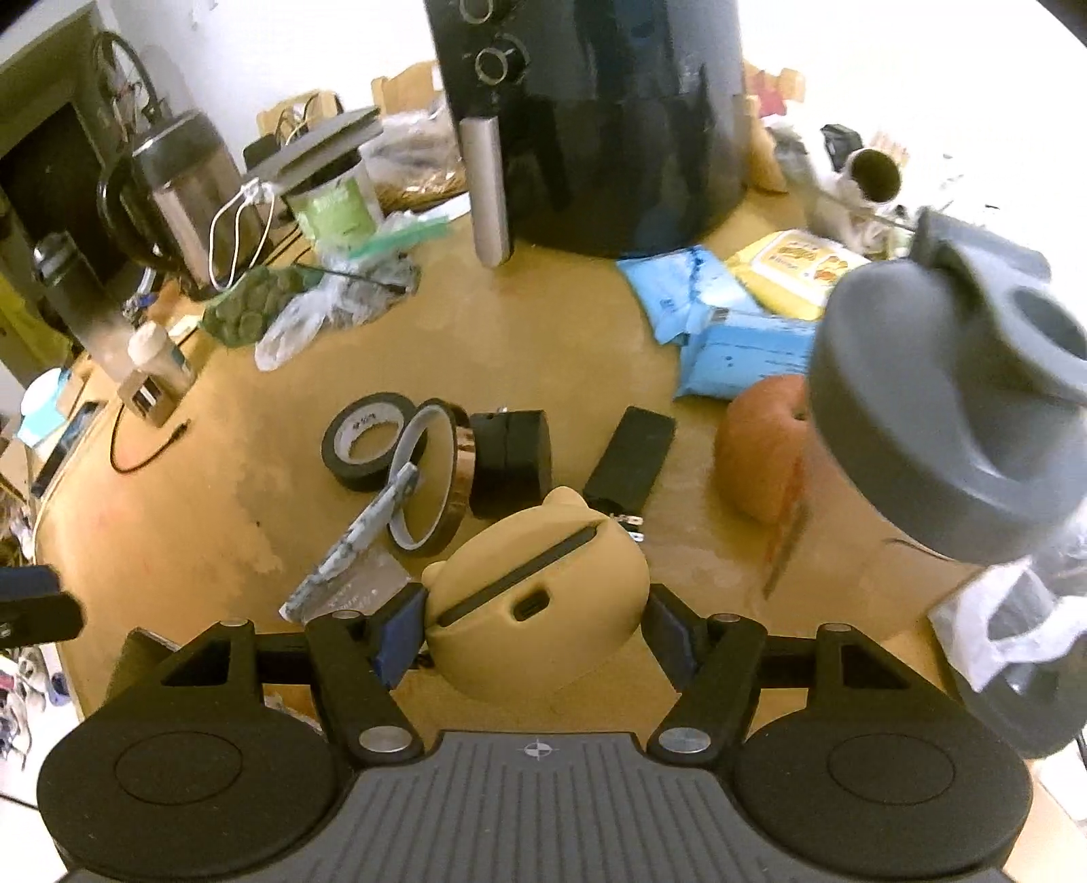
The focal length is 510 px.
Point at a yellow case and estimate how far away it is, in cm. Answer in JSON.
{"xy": [496, 657], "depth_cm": 11.7}
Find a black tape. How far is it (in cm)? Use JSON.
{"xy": [382, 409], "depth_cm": 34.3}
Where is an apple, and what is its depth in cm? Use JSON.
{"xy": [764, 427], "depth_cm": 22.5}
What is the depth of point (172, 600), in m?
0.298
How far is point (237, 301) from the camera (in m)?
0.444
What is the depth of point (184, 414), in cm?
42.3
